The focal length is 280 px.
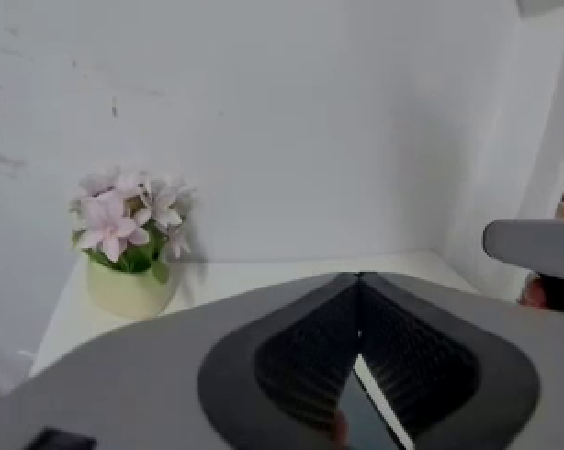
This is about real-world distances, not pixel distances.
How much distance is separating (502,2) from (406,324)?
846 mm

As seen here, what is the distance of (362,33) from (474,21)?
1.091ft

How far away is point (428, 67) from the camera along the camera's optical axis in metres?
0.47

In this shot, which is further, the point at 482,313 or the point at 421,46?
the point at 421,46

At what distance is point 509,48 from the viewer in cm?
47.8

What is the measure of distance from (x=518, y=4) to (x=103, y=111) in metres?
1.02

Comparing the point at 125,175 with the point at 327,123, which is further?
the point at 327,123

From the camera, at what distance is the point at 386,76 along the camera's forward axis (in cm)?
46.8

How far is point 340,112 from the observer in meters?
0.49

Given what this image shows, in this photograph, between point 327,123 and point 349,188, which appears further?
point 349,188

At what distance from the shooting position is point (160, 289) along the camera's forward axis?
1.480 feet

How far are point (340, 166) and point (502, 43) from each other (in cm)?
57.5

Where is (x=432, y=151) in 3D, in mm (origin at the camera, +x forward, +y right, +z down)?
(584, 358, -162)

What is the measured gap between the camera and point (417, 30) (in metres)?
0.42

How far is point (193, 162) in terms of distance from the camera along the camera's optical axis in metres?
0.49

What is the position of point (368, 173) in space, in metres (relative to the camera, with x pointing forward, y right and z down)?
(0.571, 0.183, -0.105)

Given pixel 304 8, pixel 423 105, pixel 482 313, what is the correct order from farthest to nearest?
pixel 423 105, pixel 304 8, pixel 482 313

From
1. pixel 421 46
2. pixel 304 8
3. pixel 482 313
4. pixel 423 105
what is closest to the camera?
pixel 482 313

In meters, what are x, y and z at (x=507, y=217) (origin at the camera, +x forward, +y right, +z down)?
(0.585, 0.574, 0.021)

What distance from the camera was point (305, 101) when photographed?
1.537 ft

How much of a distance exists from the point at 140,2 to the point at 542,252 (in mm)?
557

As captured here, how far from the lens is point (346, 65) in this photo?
0.44m

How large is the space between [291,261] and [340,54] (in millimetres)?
444
